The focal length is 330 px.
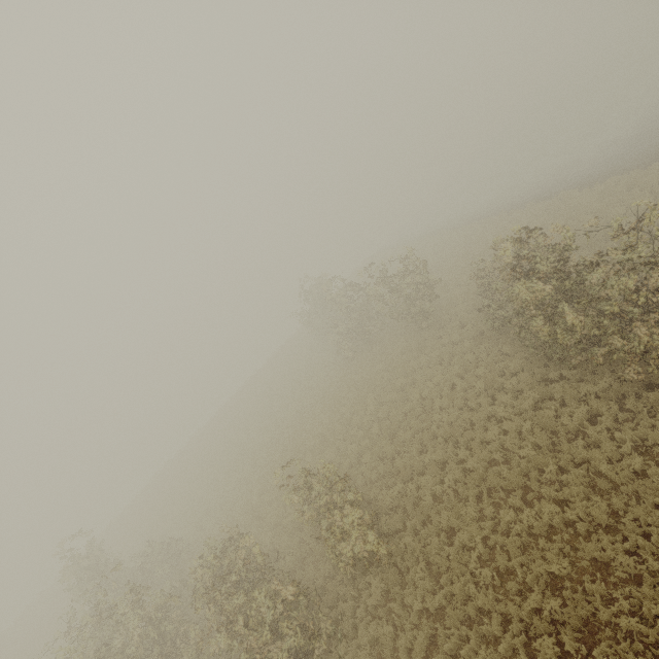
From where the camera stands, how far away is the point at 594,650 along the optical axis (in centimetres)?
757

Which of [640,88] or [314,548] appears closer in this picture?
[314,548]

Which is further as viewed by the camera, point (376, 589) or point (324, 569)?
point (324, 569)

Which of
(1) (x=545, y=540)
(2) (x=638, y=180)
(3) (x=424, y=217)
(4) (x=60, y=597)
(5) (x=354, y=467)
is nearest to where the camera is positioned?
(1) (x=545, y=540)

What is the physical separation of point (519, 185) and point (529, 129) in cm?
1960

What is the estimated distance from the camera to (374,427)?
1778cm

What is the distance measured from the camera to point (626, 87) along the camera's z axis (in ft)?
105

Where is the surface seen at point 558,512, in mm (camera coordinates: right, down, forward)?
(6942, 5538, 9984)

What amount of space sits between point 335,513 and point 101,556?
15788 millimetres

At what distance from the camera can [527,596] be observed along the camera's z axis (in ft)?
29.4

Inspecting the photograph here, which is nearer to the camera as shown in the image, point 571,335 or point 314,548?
point 571,335

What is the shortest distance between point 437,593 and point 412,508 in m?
3.19

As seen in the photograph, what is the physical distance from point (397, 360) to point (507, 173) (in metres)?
28.7

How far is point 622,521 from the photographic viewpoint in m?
8.66

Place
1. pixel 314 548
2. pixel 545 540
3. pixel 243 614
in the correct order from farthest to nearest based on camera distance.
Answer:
pixel 314 548, pixel 243 614, pixel 545 540

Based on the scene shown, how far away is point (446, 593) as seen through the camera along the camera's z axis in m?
10.2

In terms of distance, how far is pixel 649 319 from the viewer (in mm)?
10109

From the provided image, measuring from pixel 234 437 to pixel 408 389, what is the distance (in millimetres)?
18949
